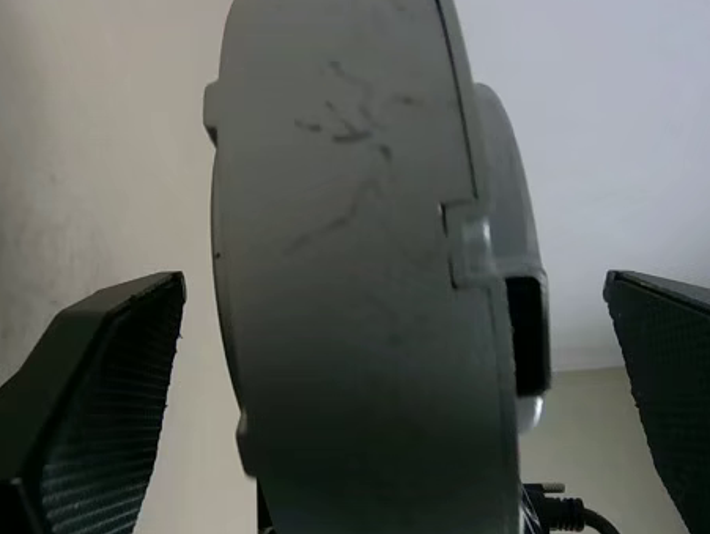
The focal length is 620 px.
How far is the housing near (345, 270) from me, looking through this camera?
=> ~7.5 cm
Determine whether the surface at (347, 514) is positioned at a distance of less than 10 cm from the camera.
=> Yep
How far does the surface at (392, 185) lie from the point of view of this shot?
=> ~7.4 cm
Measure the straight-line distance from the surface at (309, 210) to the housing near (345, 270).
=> ~0.9 cm
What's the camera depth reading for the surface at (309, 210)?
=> ~7.7 cm
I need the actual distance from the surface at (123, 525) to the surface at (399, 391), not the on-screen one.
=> ~4.0 cm
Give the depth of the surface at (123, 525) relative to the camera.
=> ~7.9 cm
